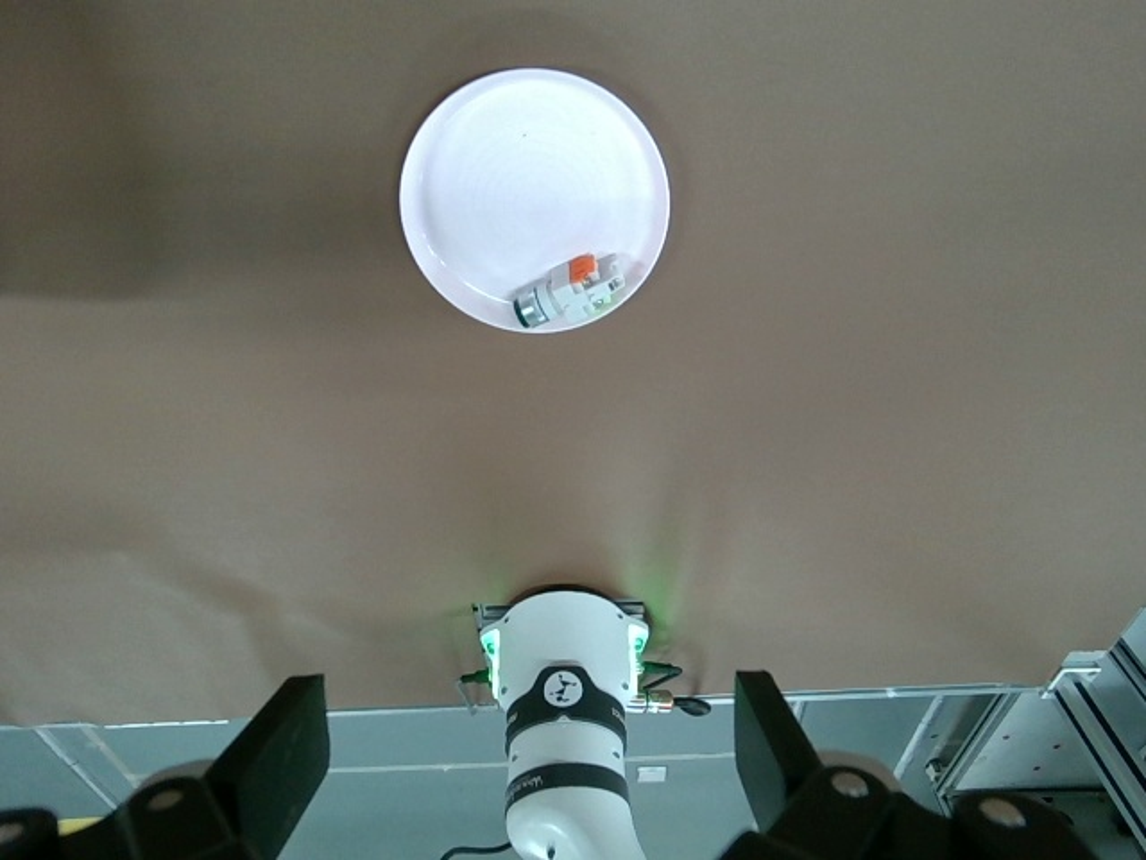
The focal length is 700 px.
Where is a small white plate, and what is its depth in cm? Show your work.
Location: (530, 171)
Edges: (440, 105), (629, 294)
Size in pixels = √((629 − 440)² + (294 − 105)²) = 267 px
Actual size ≈ 18.0 cm
Distance from the camera = focal length × actual size / size in pixels = 700 × 18.0 / 267 = 47.2 cm
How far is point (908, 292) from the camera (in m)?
0.540
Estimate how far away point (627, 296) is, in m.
0.512
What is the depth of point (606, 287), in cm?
49.5
